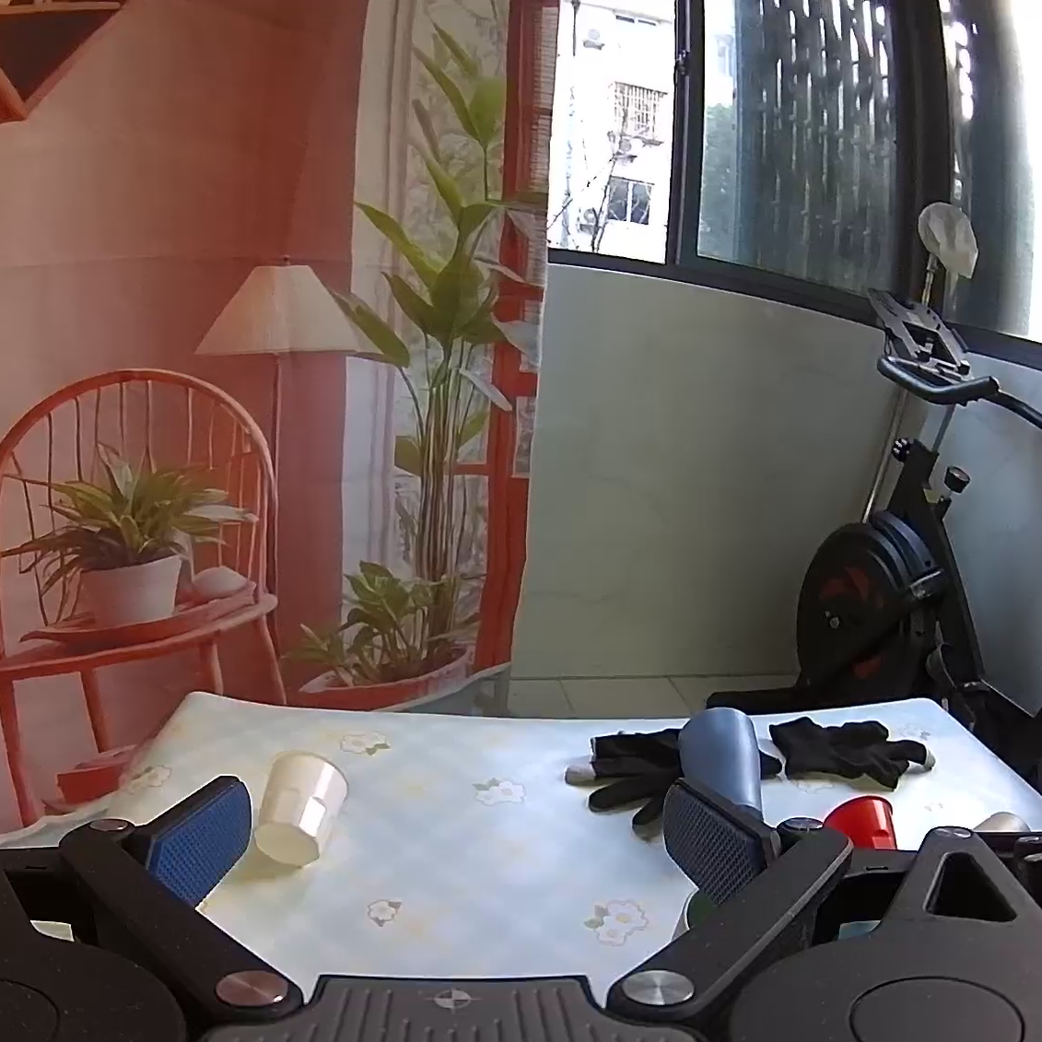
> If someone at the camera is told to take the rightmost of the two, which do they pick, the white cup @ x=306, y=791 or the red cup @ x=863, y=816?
the red cup
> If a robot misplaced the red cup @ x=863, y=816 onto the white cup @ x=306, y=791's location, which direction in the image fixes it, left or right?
right
